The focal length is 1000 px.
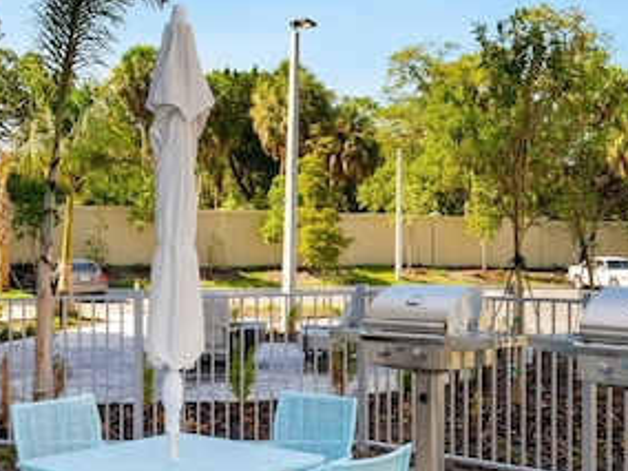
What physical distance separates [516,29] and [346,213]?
97.8ft

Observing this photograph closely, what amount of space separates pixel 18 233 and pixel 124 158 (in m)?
4.60

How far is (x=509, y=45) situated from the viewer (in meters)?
13.7

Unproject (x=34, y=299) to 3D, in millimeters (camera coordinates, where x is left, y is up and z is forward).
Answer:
(2629, -601, 9199)

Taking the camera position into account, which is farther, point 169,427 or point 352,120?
point 352,120

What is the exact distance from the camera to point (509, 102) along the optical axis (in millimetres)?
13678

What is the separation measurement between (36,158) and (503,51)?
58.0 ft

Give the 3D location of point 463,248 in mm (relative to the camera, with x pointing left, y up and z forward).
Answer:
(-6320, -567, 43449)

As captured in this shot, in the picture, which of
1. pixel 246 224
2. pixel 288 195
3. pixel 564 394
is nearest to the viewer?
pixel 564 394

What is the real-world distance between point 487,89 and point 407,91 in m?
24.0

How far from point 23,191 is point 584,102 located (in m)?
22.0

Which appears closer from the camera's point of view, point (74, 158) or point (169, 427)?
point (169, 427)

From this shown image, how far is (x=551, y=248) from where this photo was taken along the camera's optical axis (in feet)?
146

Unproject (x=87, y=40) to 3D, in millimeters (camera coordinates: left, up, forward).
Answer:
(2178, 1868, 9457)

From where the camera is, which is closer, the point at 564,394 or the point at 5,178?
the point at 564,394

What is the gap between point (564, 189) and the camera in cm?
2347

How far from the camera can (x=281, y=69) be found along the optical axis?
43008 mm

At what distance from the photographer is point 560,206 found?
2699cm

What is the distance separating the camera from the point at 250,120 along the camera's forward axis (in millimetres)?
44345

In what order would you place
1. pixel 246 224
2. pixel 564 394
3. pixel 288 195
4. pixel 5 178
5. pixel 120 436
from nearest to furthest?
pixel 120 436 < pixel 564 394 < pixel 288 195 < pixel 5 178 < pixel 246 224

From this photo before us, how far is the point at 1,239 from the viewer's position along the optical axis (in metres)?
27.9

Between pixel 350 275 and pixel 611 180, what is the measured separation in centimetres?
1236

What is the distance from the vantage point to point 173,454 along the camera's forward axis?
15.4 ft
